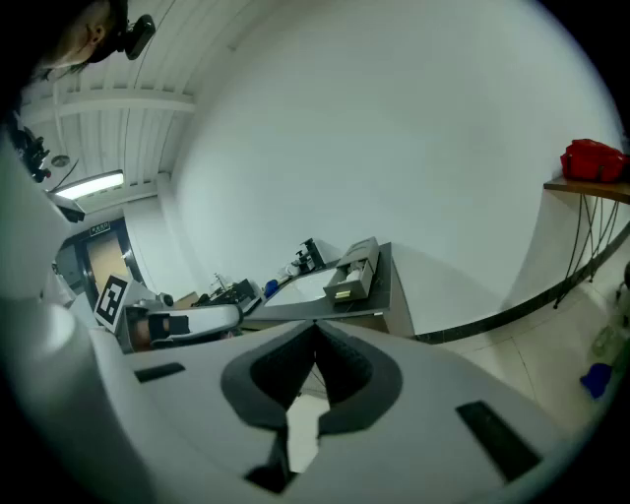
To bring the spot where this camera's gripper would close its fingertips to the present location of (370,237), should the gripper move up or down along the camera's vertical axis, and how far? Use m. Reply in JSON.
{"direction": "up", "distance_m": 0.115}

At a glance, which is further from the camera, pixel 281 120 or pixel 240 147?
pixel 240 147

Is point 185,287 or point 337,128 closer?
point 337,128

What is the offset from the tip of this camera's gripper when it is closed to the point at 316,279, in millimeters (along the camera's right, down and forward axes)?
(11, 109, 713)

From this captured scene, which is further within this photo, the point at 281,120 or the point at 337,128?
the point at 281,120

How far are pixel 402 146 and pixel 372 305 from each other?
2.210ft

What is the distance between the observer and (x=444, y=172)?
1.570ft

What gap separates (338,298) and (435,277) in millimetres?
582

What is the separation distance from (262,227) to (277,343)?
1.04 m

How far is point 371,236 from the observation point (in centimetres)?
71.7

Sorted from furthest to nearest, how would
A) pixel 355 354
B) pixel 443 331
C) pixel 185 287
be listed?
pixel 185 287, pixel 443 331, pixel 355 354

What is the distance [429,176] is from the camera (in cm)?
51.5

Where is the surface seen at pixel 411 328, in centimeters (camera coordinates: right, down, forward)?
(56.2, 45.7, 72.0)

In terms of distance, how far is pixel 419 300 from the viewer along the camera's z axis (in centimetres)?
68.7

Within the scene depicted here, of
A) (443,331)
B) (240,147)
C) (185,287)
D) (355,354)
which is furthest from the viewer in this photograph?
(185,287)

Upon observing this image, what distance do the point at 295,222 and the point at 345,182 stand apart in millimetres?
372

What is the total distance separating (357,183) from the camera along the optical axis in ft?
2.19

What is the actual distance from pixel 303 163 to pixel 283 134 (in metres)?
0.25

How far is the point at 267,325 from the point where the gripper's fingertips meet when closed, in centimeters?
55.7

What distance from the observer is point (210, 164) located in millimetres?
1122

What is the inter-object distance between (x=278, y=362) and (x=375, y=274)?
1.481 feet

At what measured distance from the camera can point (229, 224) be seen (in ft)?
3.90

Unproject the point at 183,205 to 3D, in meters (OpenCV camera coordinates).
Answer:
(-1.837, -0.625, 1.615)

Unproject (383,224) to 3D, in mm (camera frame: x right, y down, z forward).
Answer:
(326, -121, 673)

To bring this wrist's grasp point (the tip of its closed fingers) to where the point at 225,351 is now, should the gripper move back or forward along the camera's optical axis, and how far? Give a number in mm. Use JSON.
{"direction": "back", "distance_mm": 51}

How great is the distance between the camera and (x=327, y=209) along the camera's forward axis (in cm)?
77.5

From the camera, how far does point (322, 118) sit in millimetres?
627
